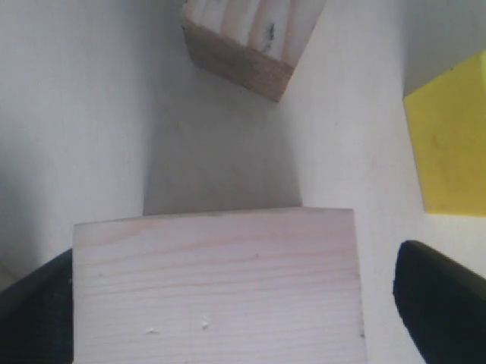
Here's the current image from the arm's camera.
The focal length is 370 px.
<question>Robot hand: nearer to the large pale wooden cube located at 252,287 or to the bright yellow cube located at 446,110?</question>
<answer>the large pale wooden cube</answer>
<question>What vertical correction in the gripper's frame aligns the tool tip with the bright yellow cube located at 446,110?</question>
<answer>up 4.0 cm</answer>
